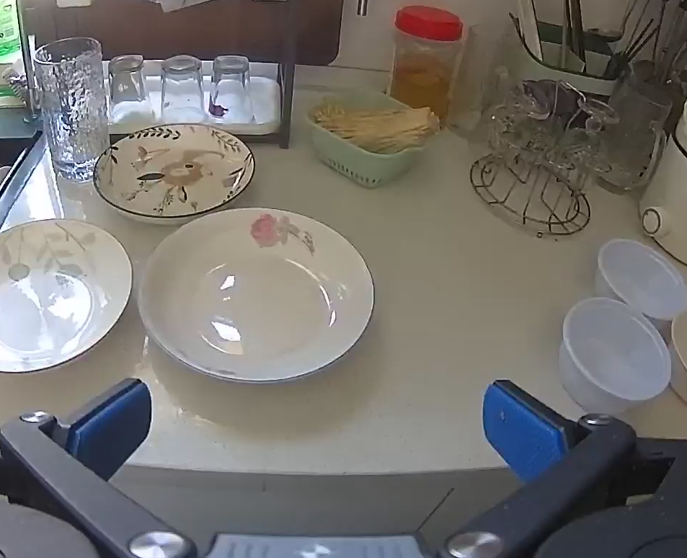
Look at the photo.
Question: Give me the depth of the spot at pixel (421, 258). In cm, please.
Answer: It's about 56 centimetres away.

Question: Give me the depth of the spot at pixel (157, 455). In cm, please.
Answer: It's about 37 centimetres away.

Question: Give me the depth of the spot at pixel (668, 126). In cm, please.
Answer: It's about 64 centimetres away.

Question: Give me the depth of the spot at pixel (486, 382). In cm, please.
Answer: It's about 46 centimetres away.

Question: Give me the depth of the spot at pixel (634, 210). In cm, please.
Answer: It's about 70 centimetres away.

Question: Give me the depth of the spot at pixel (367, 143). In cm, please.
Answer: It's about 62 centimetres away.

